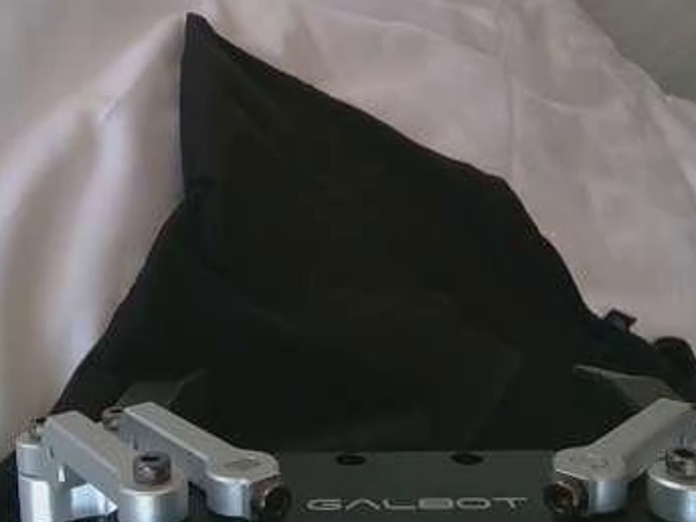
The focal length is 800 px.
What's the depth of the spot at 235,94 in this frame in centimetres? Number only. -> 32.5
Find the depth of the spot at 221,172. In centimetres, please. Number only. -> 28.3
Seen from the camera, which is farther off, the spot at 266,316 or the spot at 17,255? -> spot at 266,316
